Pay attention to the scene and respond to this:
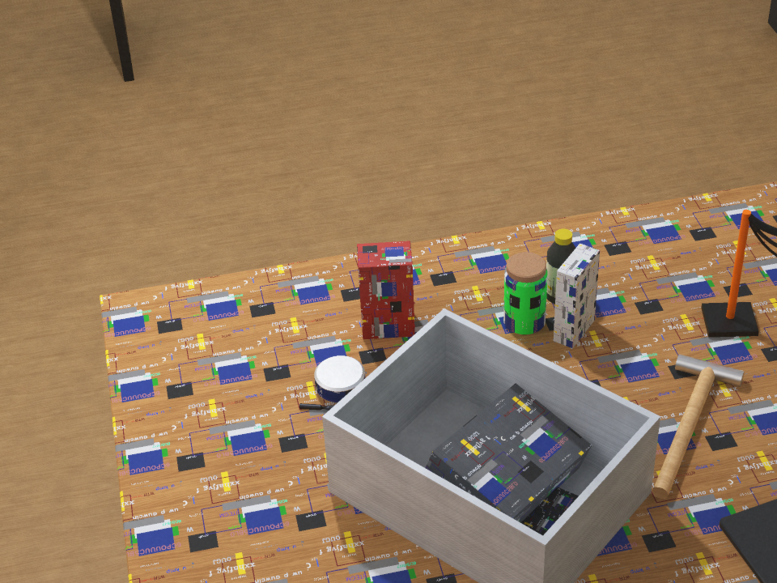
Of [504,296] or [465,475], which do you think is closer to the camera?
[465,475]

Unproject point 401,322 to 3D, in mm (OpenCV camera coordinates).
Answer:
(23, 54, 2500)

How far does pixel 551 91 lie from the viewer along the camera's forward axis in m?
4.45

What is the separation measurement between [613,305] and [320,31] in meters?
2.45

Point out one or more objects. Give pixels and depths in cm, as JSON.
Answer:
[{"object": "jar", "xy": [525, 293], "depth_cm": 244.6}]

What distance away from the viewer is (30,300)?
3.80 m

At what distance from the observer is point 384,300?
2.46 metres

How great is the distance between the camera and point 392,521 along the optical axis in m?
2.19

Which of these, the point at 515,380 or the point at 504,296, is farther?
the point at 504,296

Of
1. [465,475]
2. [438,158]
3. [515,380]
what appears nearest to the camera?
[465,475]

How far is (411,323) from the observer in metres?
2.50

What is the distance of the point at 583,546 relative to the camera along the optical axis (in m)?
2.08

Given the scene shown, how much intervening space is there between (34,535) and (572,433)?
1474 mm

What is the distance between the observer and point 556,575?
6.694ft

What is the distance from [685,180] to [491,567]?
7.341 feet

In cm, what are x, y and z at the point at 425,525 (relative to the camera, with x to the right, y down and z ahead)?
(5.4, 34.4, 213.0)

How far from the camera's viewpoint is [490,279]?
8.629 feet

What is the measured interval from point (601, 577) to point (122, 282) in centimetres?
205.1
